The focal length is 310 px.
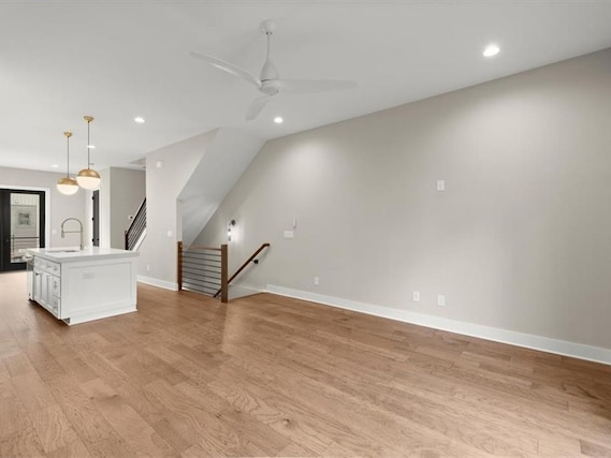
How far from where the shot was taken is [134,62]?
313 cm

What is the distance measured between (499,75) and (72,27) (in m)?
4.15

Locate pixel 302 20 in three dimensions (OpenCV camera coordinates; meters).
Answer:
(-0.02, -1.68, 2.50)

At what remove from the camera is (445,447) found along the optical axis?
184cm

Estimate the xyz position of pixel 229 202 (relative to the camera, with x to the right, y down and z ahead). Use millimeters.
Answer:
(-1666, -586, 6830)

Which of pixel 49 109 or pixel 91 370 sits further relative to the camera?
pixel 49 109

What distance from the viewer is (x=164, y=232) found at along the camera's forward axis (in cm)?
660

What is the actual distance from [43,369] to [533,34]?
17.3ft

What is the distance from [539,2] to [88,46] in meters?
3.76

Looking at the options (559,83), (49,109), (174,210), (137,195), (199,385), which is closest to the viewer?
(199,385)

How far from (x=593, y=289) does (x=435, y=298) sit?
1532mm

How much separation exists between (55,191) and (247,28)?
9.43 m

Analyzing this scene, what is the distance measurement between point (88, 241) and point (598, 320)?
1161cm

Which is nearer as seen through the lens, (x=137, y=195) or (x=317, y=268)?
(x=317, y=268)

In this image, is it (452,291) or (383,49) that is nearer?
(383,49)

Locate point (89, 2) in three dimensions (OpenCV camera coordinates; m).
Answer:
(-1.58, -1.66, 2.29)

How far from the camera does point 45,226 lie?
9.05m

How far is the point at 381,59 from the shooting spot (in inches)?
122

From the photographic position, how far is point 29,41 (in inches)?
109

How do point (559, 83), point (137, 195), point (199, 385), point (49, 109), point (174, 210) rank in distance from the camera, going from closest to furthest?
point (199, 385), point (559, 83), point (49, 109), point (174, 210), point (137, 195)

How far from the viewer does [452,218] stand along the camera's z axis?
3810 millimetres

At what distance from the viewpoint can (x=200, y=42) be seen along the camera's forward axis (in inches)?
110

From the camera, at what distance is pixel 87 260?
13.6 ft
